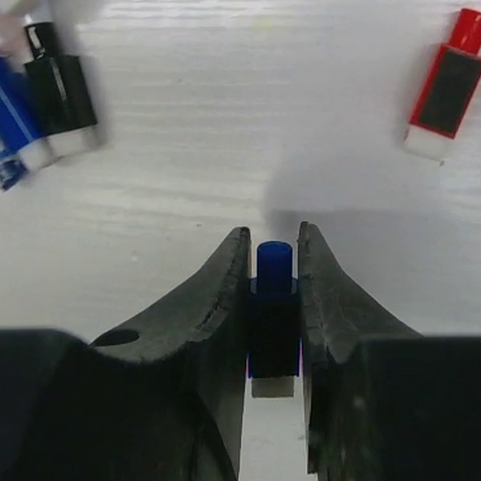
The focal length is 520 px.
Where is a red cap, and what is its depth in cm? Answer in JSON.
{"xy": [472, 24], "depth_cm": 13.5}
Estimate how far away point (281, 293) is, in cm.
12.4
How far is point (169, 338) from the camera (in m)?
0.074
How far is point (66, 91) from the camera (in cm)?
15.6
